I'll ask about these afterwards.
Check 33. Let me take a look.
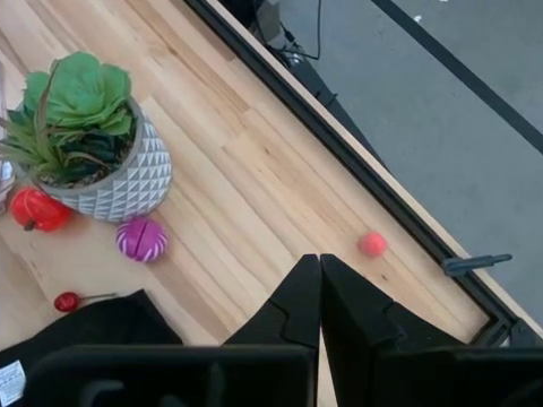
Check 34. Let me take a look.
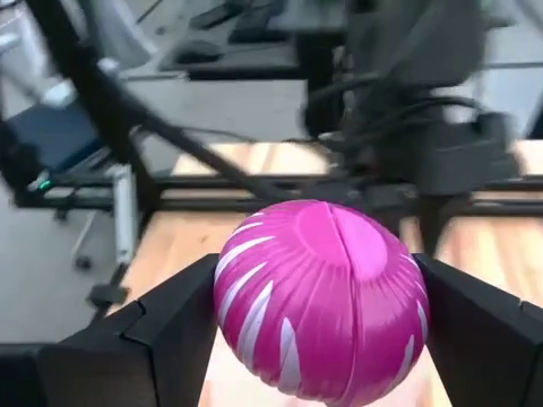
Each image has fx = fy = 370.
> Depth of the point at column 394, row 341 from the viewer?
3.1 in.
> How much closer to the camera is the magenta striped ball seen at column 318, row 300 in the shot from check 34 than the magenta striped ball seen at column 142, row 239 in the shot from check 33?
13.5 in.
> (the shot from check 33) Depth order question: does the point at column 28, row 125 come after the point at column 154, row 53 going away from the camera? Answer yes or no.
No.
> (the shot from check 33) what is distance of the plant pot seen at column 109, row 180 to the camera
13.9 in.
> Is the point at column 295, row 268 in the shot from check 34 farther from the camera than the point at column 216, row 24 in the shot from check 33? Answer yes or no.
No.
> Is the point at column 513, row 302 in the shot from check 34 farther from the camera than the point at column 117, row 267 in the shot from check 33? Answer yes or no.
No.
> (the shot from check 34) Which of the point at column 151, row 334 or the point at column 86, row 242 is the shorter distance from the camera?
The point at column 151, row 334.
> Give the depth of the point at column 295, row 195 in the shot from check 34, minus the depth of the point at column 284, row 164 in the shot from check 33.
4.5 in.
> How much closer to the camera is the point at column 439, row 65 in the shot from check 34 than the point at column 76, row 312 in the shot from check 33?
8.6 in.
